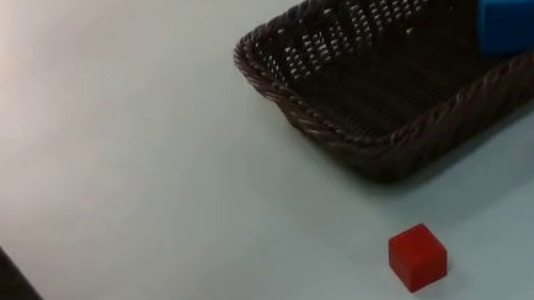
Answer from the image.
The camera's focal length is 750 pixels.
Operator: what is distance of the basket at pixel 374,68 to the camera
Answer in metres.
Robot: About 0.662m.
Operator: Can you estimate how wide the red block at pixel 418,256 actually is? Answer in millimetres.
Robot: About 39mm.
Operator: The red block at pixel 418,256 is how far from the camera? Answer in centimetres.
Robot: About 48.9cm.
